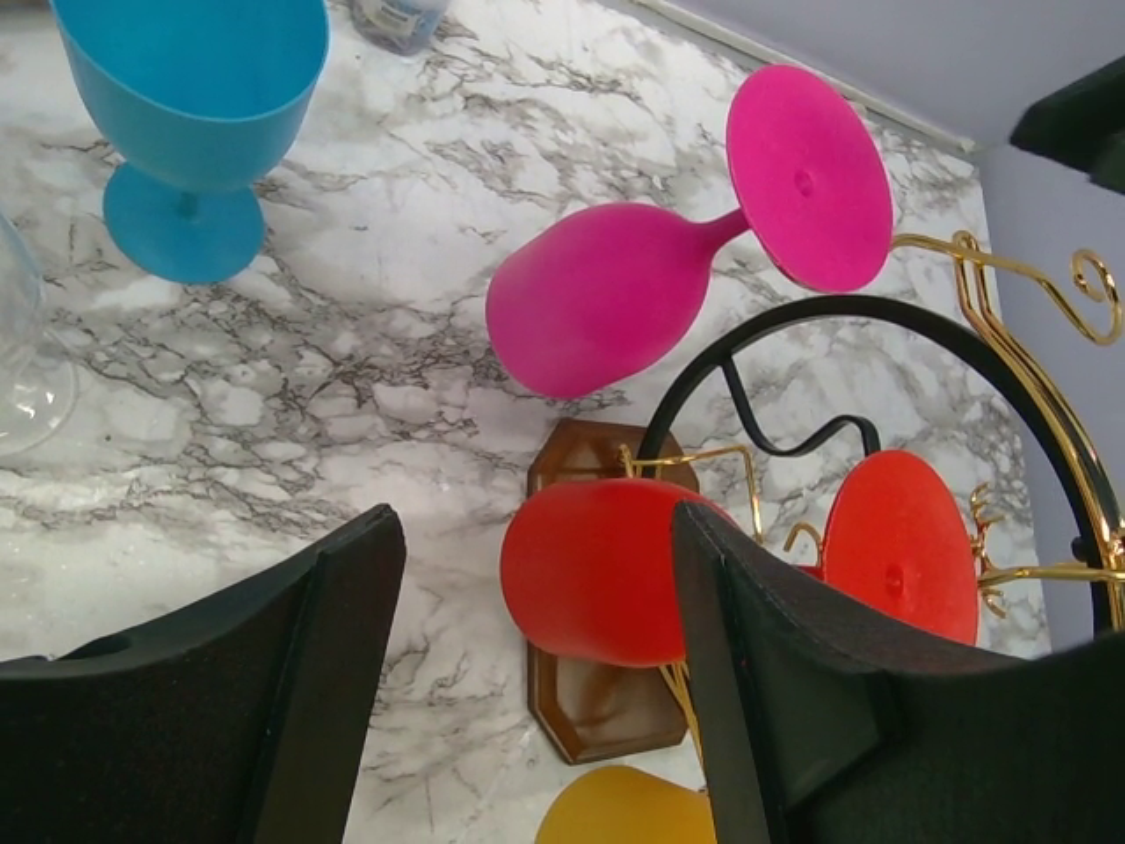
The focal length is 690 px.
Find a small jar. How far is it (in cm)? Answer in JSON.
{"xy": [412, 27], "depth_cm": 42.1}
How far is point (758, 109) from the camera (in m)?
0.208
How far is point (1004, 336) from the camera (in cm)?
27.0
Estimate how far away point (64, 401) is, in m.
0.322
